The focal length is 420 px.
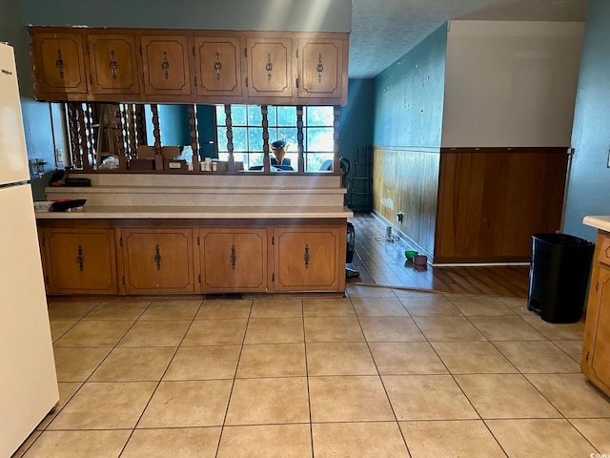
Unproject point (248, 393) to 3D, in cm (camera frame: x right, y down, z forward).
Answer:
(-31, 91, 232)

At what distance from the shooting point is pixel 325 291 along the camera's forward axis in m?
3.72

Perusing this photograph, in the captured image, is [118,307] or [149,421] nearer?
[149,421]

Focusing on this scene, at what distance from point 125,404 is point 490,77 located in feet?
15.0

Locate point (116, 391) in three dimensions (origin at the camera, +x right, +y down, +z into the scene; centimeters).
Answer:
(-105, 91, 234)

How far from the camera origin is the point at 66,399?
7.45ft

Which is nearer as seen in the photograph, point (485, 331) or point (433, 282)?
point (485, 331)

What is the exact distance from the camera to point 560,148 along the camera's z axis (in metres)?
4.69

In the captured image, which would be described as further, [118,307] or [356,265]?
[356,265]

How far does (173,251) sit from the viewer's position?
3.55m

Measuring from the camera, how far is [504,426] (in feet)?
6.72

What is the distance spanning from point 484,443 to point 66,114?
4.23 metres

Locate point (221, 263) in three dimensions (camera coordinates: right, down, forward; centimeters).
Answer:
(-71, 30, 360)

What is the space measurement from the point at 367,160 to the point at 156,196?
5.90m

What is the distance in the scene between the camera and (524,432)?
2.01 metres

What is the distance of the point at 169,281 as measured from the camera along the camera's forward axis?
3615 mm

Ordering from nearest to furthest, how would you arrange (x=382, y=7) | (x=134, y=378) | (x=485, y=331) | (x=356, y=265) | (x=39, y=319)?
(x=39, y=319) → (x=134, y=378) → (x=485, y=331) → (x=382, y=7) → (x=356, y=265)

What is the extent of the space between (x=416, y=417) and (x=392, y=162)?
17.7 ft

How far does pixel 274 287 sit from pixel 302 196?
0.88m

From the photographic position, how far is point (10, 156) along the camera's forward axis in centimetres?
180

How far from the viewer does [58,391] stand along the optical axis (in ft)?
7.36

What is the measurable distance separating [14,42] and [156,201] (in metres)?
1.63

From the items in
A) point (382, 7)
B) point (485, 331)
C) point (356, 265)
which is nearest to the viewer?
point (485, 331)
